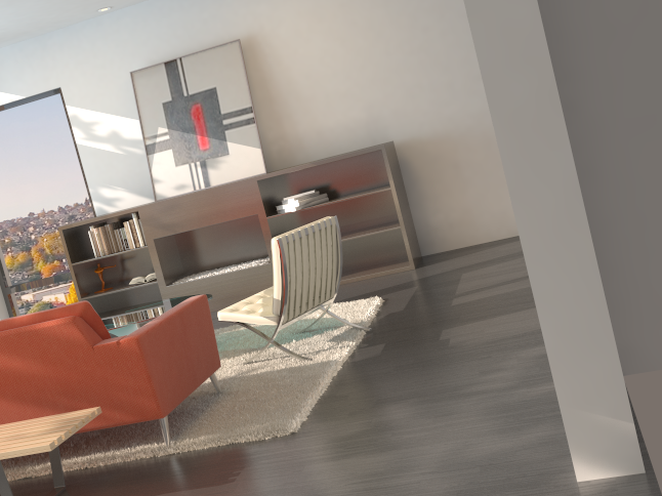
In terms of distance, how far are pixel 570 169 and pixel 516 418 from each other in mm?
1325

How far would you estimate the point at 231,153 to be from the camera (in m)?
8.83

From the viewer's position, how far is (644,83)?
3854 mm

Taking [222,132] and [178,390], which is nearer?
[178,390]

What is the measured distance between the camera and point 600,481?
10.1 feet

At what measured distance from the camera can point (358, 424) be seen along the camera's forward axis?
429 centimetres

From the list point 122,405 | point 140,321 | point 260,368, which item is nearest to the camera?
point 122,405

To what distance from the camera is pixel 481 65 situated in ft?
9.72

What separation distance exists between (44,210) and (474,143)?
4668 mm

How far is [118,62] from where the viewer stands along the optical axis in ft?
30.3

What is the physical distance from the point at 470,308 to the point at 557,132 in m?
3.27

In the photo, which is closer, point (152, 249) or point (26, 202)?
point (152, 249)

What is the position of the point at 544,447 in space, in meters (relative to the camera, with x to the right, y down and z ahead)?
(0.80, 0.75, 3.49)

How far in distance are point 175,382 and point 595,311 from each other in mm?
2447

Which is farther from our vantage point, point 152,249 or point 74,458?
point 152,249

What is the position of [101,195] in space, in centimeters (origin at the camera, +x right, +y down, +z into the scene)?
(-243, -56, 954)

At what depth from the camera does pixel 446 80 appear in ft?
28.2

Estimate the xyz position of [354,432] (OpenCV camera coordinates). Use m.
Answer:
(0.10, 0.85, 4.19)

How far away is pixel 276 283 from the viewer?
5626 millimetres

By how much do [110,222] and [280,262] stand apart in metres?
4.33

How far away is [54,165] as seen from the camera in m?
9.67

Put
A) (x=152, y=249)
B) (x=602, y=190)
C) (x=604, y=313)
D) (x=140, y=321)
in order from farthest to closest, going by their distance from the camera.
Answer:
1. (x=152, y=249)
2. (x=140, y=321)
3. (x=602, y=190)
4. (x=604, y=313)

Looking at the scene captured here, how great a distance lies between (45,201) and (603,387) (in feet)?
25.8
